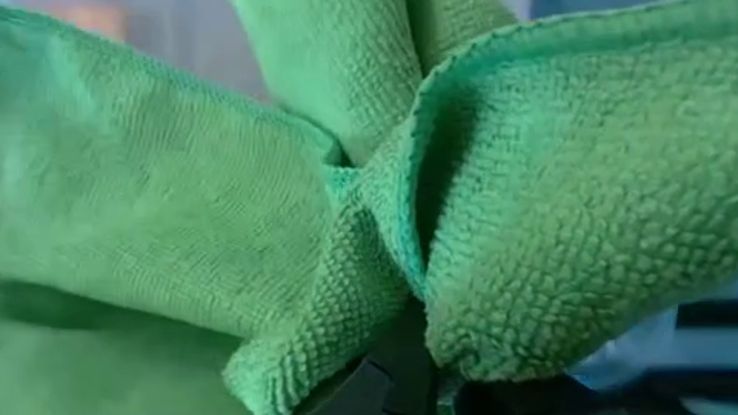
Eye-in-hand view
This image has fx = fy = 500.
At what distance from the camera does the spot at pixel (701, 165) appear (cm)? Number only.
6.9
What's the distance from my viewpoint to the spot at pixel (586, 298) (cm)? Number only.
7.4
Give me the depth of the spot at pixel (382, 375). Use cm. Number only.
6.8
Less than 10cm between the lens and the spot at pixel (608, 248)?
yes
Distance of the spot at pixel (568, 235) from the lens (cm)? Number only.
7.5
